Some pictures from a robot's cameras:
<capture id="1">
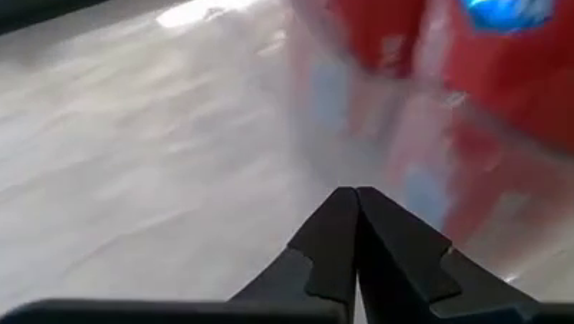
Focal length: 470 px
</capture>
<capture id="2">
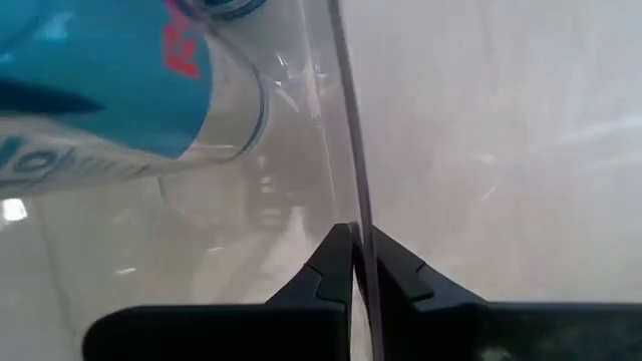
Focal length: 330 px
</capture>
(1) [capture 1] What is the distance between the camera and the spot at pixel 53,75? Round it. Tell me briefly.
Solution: The camera is 0.23 m from the spot at pixel 53,75.
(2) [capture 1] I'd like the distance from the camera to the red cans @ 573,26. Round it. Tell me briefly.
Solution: About 0.09 m.
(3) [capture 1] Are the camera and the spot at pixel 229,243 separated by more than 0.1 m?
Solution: yes
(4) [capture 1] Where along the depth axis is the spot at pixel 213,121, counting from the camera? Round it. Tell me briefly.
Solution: Estimated at 0.21 m.
